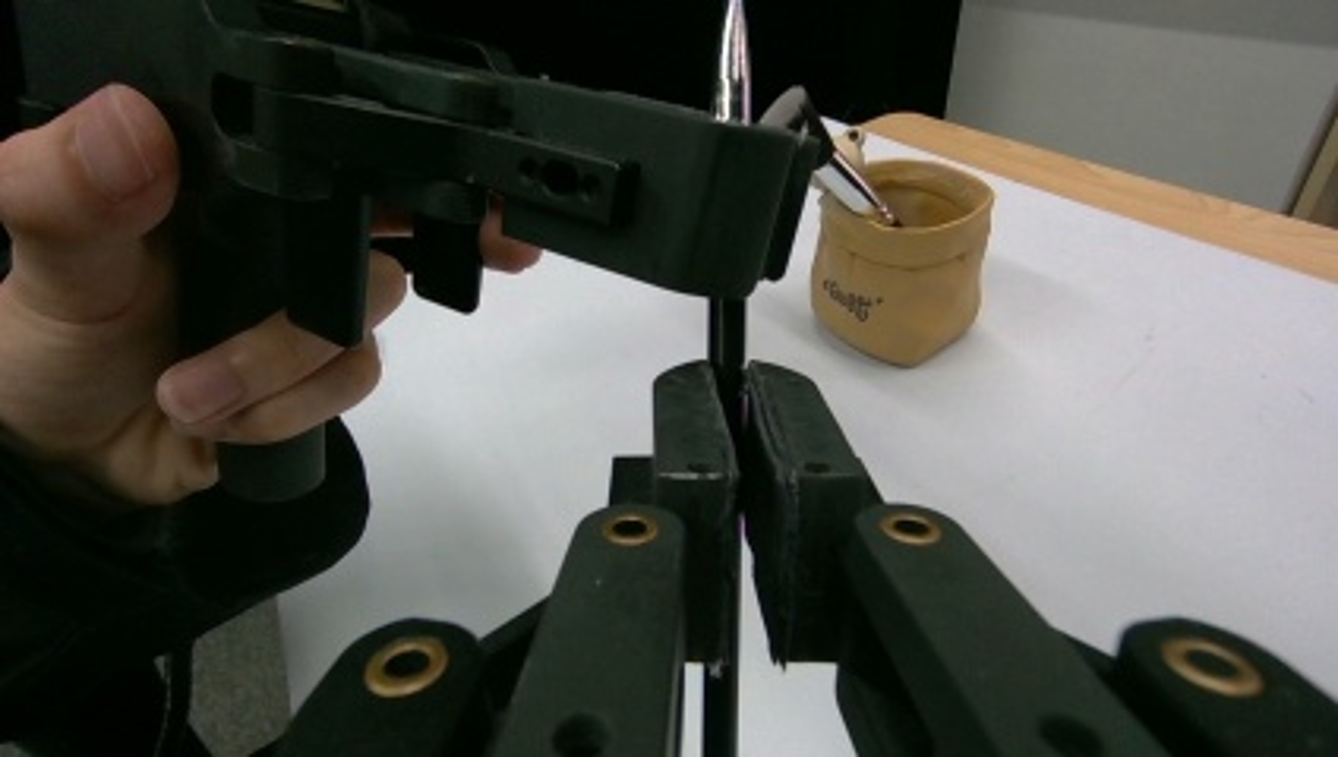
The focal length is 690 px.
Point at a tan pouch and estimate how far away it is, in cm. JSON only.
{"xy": [900, 269], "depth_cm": 30.8}
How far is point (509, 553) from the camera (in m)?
0.290
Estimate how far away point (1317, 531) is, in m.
0.242
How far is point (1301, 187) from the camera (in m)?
1.153
